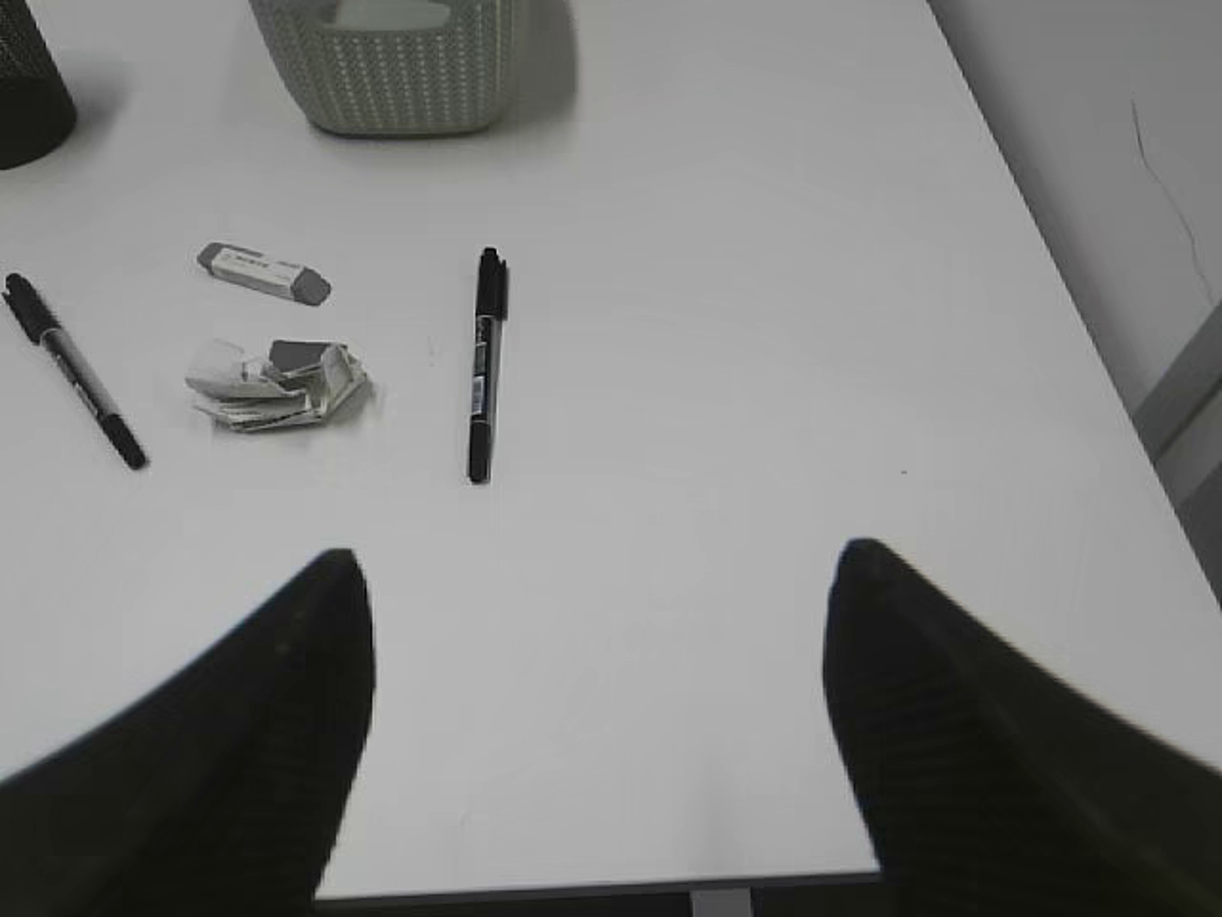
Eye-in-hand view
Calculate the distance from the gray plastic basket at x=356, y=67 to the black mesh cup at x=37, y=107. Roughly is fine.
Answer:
7in
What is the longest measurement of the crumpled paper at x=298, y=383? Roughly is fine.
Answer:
3in
